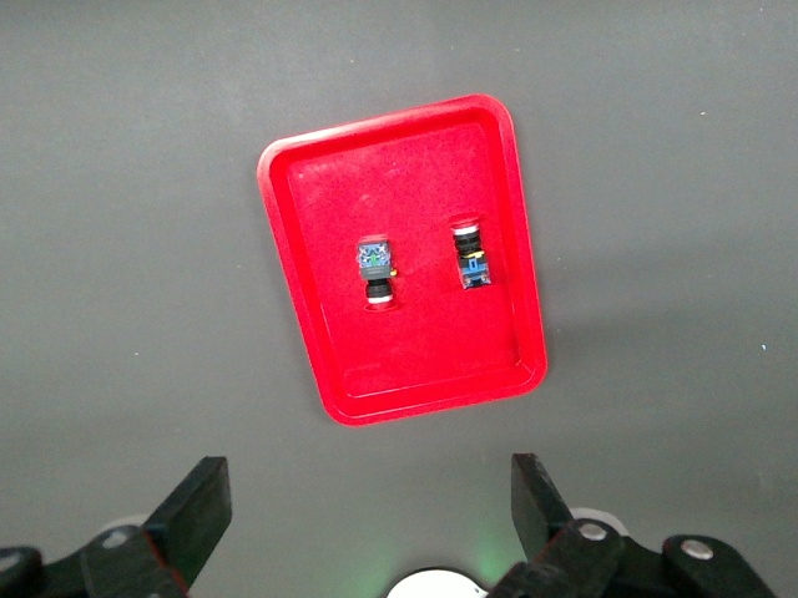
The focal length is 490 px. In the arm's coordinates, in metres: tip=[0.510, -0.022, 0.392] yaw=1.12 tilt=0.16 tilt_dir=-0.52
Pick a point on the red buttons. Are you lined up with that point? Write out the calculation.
Red buttons: at (375, 273)
Going straight down, the gripper lands at: (397, 271)
Offset right in the image ≈ -0.023 m
Offset up in the image ≈ 0.006 m
Image right, in the arm's axes = (cos(yaw), sin(yaw)) = (cos(1.12), sin(1.12)) = (0.436, 0.900)
Image up, in the arm's axes = (-sin(yaw), cos(yaw)) = (-0.900, 0.436)
Move = offset right × image right + offset up × image up = -0.023 × (0.436, 0.900) + 0.006 × (-0.900, 0.436) = (-0.015, -0.018) m
Goal = tip + move = (0.510, -0.022) + (-0.015, -0.018) = (0.495, -0.040) m
Distance to move = √((-0.015)² + (-0.018)²) = 0.023 m
Lined up (within 0.02 m)? 0.023 ≥ 0.02, so no
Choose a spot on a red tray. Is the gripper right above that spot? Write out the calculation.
Red tray: at (412, 363)
Going straight down, the gripper lands at: (397, 271)
Offset right in the image ≈ 0.015 m
Offset up in the image ≈ -0.113 m
Image right, in the arm's axes = (cos(yaw), sin(yaw)) = (cos(1.12), sin(1.12)) = (0.436, 0.900)
Image up, in the arm's axes = (-sin(yaw), cos(yaw)) = (-0.900, 0.436)
Move = offset right × image right + offset up × image up = 0.015 × (0.436, 0.900) + (-0.113) × (-0.900, 0.436) = (0.108, -0.036) m
Goal = tip + move = (0.510, -0.022) + (0.108, -0.036) = (0.618, -0.058) m
Distance to move = √(0.108² + (-0.036)²) = 0.114 m
Lined up (within 0.02 m)? 0.114 ≥ 0.02, so no
